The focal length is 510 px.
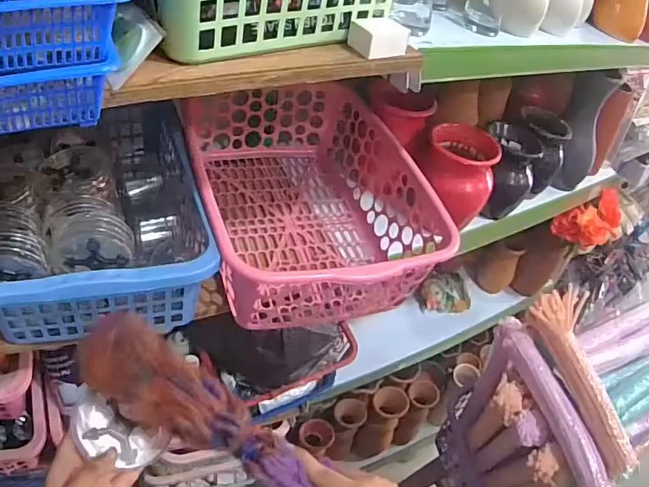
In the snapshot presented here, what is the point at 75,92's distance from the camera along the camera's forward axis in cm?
30.9

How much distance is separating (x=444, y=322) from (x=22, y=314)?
3.169 feet

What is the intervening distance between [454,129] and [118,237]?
58.2 centimetres

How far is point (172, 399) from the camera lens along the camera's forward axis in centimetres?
39.6

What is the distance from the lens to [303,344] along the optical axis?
85.6cm

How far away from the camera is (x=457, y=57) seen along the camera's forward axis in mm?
678

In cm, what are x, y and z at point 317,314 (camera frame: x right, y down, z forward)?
(-0.7, 9.3, 67.4)

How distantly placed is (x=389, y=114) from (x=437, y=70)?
158 mm

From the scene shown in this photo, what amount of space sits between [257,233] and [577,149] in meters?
0.72

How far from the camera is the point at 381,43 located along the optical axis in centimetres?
48.2

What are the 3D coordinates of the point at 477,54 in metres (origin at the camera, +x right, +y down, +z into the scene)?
(0.239, -0.257, 0.694)

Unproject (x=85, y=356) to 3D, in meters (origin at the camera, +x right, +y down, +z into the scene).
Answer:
(-0.195, 0.102, 0.395)

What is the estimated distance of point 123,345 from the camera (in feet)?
1.29

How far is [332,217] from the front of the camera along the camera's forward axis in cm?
85.2

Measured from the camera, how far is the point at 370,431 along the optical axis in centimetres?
141.0

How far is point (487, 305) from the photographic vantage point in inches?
51.14
